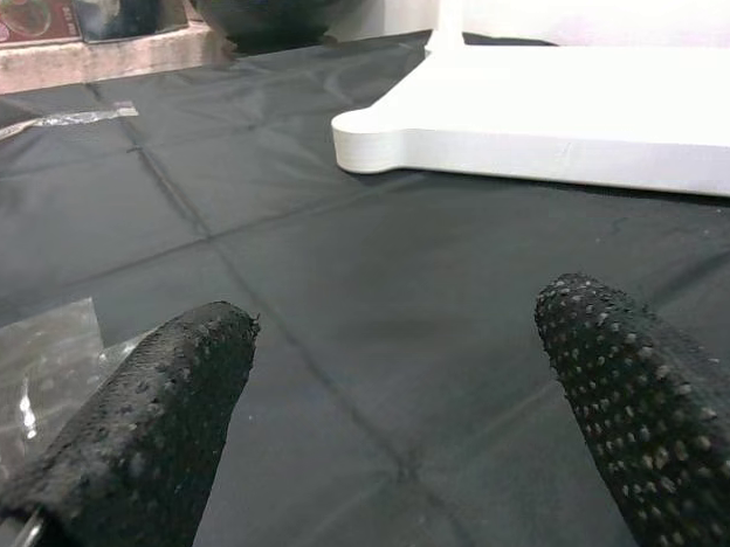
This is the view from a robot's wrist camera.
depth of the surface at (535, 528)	13.2 centimetres
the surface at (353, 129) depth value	34.3 centimetres
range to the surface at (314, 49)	77.6 centimetres
